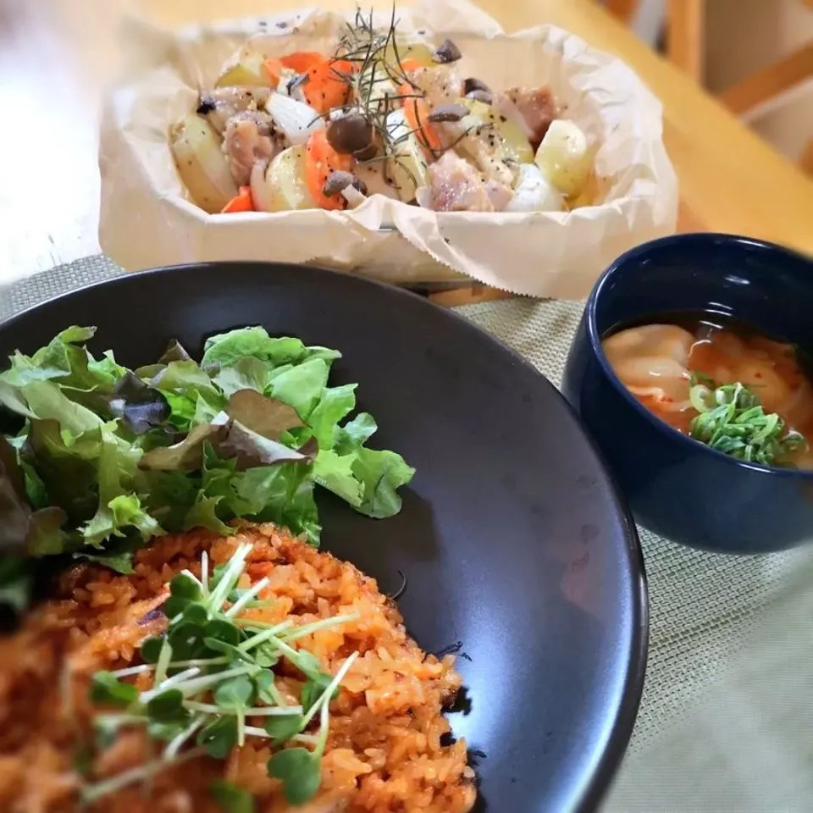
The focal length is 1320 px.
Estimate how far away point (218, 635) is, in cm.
44.0
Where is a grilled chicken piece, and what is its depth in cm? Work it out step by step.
Pixel: (248, 144)
Edge pixels: (238, 185), (257, 113)
Size in pixels = √((257 − 238)² + (185 − 113)²) = 74 px
Actual size ≈ 3.6 cm
Distance from the camera = focal length × actual size ÷ size in pixels = 1320 × 3.6 ÷ 74 = 64.2 cm
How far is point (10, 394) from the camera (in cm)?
48.2
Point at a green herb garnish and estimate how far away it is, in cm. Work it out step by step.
Pixel: (219, 688)
Edge pixels: (92, 685), (336, 688)
Size in pixels = √((336 − 92)² + (688 − 685)²) = 244 px
Actual size ≈ 8.1 cm
Distance from the camera = focal length × actual size ÷ size in pixels = 1320 × 8.1 ÷ 244 = 43.8 cm
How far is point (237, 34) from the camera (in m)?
0.690
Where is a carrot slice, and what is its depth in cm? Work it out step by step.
Pixel: (323, 168)
Edge pixels: (318, 129), (329, 208)
Size in pixels = √((329 − 318)² + (208 − 129)²) = 80 px
Actual size ≈ 3.8 cm
Distance from the camera = focal length × actual size ÷ size in pixels = 1320 × 3.8 ÷ 80 = 62.7 cm
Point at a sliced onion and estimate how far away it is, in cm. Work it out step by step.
Pixel: (533, 192)
Edge pixels: (517, 177), (560, 211)
Size in pixels = √((560 − 517)² + (211 − 177)²) = 55 px
Actual size ≈ 2.6 cm
Distance from the camera = focal length × actual size ÷ size in pixels = 1320 × 2.6 ÷ 55 = 62.4 cm
